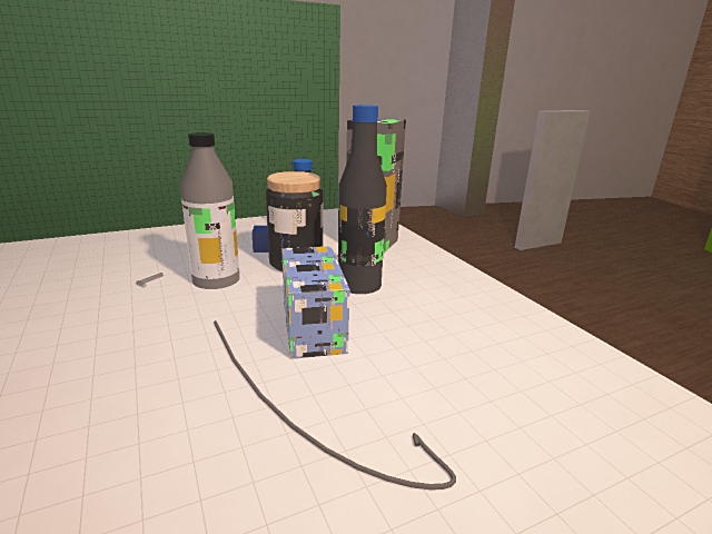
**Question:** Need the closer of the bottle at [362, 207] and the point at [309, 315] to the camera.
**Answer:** I'd say the point at [309, 315].

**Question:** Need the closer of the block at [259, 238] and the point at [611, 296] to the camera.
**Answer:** I'd say the block at [259, 238].

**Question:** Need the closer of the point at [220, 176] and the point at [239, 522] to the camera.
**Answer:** I'd say the point at [239, 522].

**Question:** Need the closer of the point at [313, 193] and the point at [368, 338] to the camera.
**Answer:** I'd say the point at [368, 338].

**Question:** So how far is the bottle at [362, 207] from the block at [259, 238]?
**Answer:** Close to 22.9 cm.

